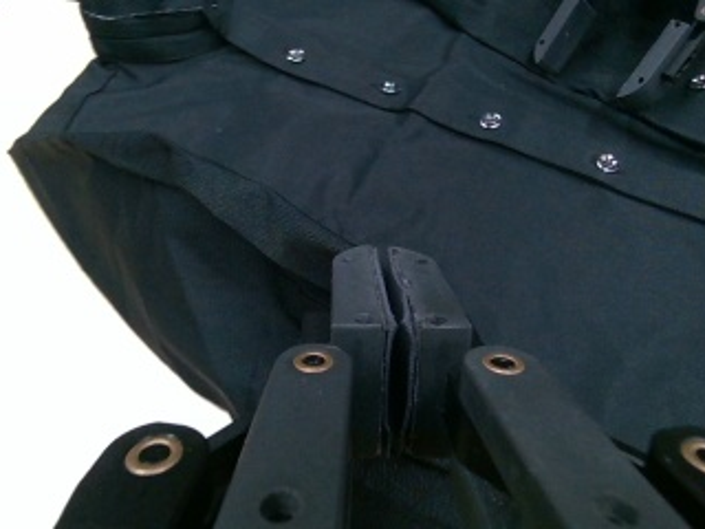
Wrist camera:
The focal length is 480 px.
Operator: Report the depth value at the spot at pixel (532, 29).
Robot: ~29.1 centimetres
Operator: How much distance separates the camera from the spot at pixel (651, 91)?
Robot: ~24.0 centimetres
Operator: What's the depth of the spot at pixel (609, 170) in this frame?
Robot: ~24.7 centimetres
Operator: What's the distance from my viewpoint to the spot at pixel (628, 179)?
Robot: ~24.5 centimetres
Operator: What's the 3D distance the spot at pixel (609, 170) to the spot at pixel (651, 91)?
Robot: ~4.2 centimetres
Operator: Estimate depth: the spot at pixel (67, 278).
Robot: ~24.7 centimetres
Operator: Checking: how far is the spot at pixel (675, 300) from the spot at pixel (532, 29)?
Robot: ~17.9 centimetres
